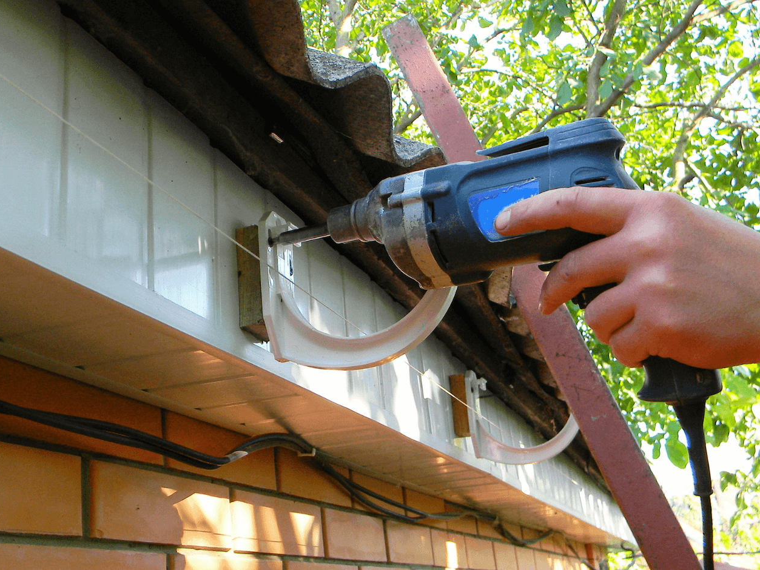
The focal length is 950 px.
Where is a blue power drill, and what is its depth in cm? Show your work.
Location: (467, 236)
Edge pixels: (376, 185), (718, 375)
Apparent span = √((718 − 376)² + (375 − 185)²) = 391 px
Real span ≈ 26.5 cm
Distance from the camera = focal length × real span / apparent span = 950 × 26.5 / 391 = 64.4 cm
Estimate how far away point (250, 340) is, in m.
0.816
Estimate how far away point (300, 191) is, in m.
0.959
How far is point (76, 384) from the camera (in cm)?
82.2
